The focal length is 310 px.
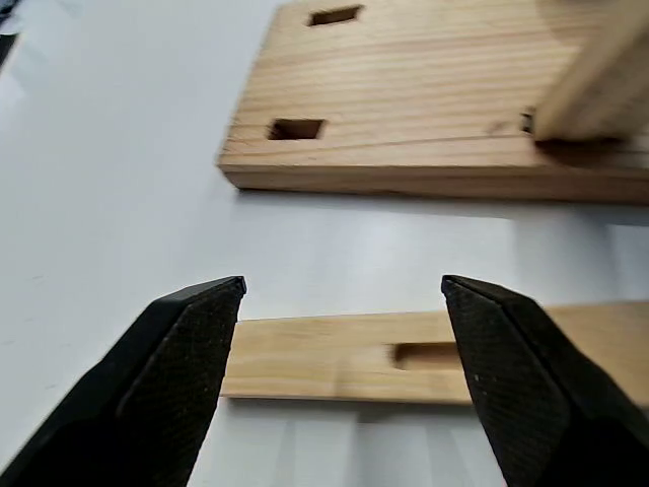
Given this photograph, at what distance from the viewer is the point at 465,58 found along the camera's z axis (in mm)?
168

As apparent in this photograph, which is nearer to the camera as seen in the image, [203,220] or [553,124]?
[553,124]

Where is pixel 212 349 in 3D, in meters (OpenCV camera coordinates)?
(-0.031, 0.022, 0.079)

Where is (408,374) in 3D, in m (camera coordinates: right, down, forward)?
(0.030, 0.045, 0.126)

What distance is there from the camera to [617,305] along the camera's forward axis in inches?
4.61

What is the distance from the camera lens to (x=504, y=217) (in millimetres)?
152

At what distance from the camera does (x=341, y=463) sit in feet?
0.425

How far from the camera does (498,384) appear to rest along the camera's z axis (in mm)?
68

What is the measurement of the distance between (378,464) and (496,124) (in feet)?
0.530

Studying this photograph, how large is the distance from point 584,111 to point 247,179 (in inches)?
6.75

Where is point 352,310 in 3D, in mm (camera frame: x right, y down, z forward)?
(9, 24, 155)

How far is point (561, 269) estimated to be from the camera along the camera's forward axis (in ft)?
0.448

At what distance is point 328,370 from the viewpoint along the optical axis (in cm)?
13.6

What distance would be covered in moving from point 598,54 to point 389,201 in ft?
0.327

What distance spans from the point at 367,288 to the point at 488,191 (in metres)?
0.077

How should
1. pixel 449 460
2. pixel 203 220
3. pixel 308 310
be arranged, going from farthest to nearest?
pixel 203 220, pixel 308 310, pixel 449 460

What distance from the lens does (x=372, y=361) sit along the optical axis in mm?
132

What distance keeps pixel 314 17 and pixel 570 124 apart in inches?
7.56

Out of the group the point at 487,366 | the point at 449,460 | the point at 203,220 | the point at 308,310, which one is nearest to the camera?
the point at 487,366

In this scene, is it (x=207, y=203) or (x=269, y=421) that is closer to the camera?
(x=269, y=421)

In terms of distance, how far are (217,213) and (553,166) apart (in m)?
0.193

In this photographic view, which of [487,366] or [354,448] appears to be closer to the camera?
[487,366]

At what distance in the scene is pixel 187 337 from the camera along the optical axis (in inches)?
2.63
